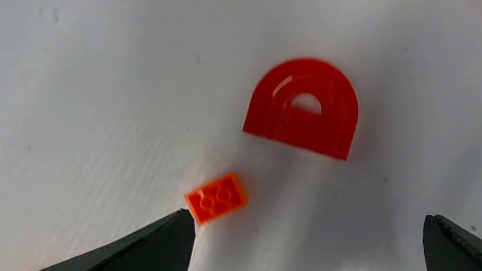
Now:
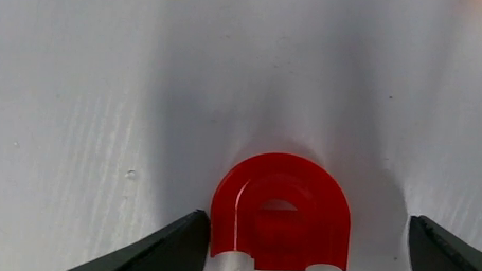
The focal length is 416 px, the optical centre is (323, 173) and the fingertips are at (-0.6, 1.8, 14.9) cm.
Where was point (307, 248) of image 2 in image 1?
[319, 137]
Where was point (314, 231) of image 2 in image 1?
[327, 124]
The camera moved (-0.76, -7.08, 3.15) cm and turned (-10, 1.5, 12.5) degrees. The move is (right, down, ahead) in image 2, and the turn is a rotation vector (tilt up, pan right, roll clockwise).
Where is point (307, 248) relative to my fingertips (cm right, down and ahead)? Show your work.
Same point in image 1: (319, 137)
Lens distortion: small
Without the rotation = (319, 137) rotated by (10, -1.5, -12.5) degrees = (292, 65)
Disparity in y = 65 - 248 = -183 px
Pixels from centre = 65 - 173 = -108 px
Depth = (focal length * move down - pixels from centre * move ahead) / disparity = (416 * (-7.08) - (-108) * 3.15) / (-183) = (-2945.28 - (-340.2)) / (-183) = -2605.08 / (-183) = 14.2 cm
Right of the camera = (x - centre x) * depth / focal length = (307 - 323) * 14.2 / 416 = -0.5 cm
Down from the camera = (y - centre y) * depth / focal length = (248 - 173) * 14.2 / 416 = 2.6 cm
Offset = (right, down, depth) - fingertips = (-0.5, 2.6, 14.2) - (-0.6, 1.8, 14.9) = (0.1, 0.8, -0.7) cm
Between the fingers? yes
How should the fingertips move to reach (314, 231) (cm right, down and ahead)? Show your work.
Same point in image 1: (327, 124)
Lens distortion: small
Without the rotation = (327, 124) rotated by (10, -1.5, -12.5) degrees = (297, 50)
Disparity in y = 50 - 231 = -181 px
Pixels from centre = 50 - 173 = -123 px
Depth = (focal length * move down - pixels from centre * move ahead) / disparity = (416 * (-7.08) - (-123) * 3.15) / (-181) = (-2945.28 - (-387.45)) / (-181) = -2557.83 / (-181) = 14.1 cm
Right of the camera = (x - centre x) * depth / focal length = (314 - 323) * 14.1 / 416 = -0.3 cm
Down from the camera = (y - centre y) * depth / focal length = (231 - 173) * 14.1 / 416 = 2.0 cm
Offset = (right, down, depth) - fingertips = (-0.3, 2.0, 14.1) - (-0.6, 1.8, 14.9) = (0.3, 0.2, -0.8) cm
Between the fingers? yes
